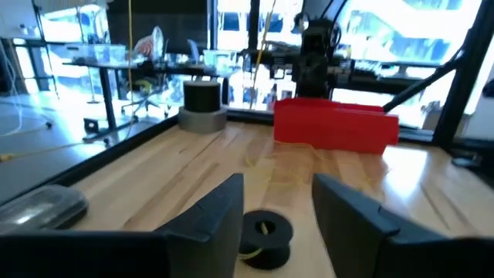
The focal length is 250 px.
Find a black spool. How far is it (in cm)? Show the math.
Pixel: (201, 91)
Opposite edges: (184, 96), (220, 96)
Span in pixels = 220 - 184 = 36 px
Actual span ~ 9.9 cm
Depth = focal length * actual span / span in pixels = 250 * 9.9 / 36 = 68.8 cm
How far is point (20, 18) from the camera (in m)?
3.280
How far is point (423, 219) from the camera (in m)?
0.388
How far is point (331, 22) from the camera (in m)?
0.552
